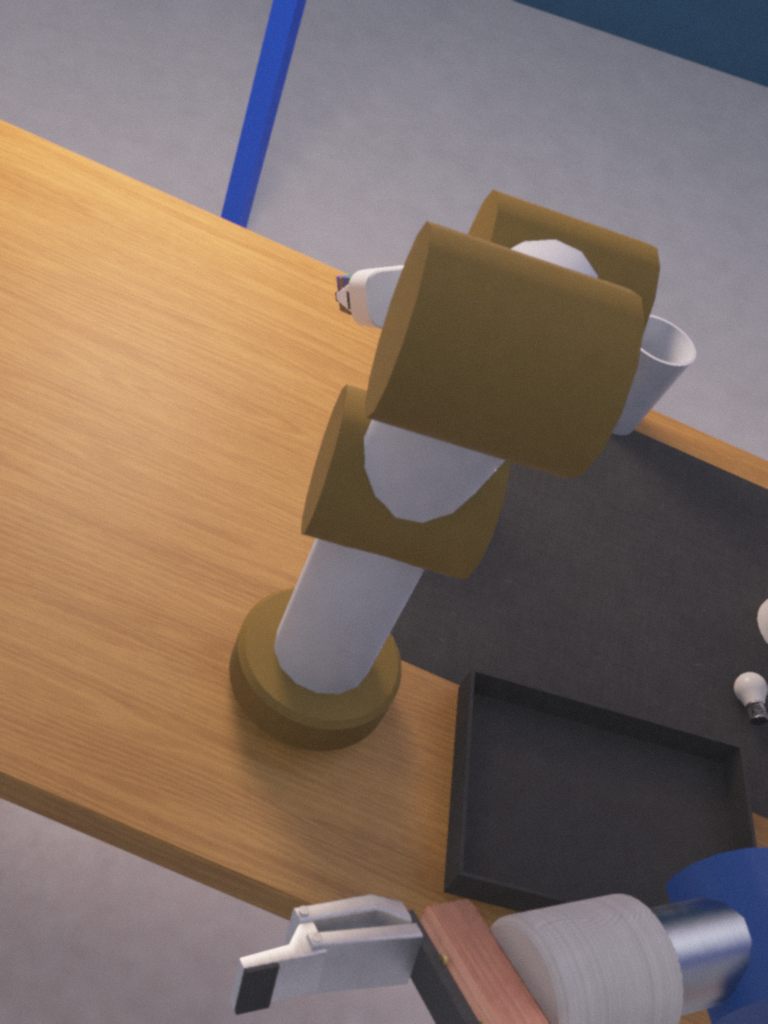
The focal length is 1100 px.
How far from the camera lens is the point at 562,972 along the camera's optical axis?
1.448 feet

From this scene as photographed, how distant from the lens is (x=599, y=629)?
2.814ft

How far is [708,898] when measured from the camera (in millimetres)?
517

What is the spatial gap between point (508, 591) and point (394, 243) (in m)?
1.757

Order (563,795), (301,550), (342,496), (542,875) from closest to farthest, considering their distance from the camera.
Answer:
(342,496) → (542,875) → (563,795) → (301,550)

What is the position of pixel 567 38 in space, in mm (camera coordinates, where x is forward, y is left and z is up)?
(3619, -605, 1562)

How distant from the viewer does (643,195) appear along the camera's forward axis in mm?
3030

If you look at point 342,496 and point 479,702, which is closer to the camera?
point 342,496

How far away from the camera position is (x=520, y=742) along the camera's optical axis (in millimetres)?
758

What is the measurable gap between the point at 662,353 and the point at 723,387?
1.585 meters

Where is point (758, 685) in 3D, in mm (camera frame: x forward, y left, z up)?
(838, -286, -133)

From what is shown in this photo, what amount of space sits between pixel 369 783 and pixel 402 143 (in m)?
2.371

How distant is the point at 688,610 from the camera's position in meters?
0.904

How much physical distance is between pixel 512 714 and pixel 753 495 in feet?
1.320

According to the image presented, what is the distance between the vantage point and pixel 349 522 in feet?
1.859

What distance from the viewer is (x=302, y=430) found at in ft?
2.959

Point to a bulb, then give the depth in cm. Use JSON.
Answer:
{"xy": [752, 696], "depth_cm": 83.5}

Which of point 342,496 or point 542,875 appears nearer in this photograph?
point 342,496
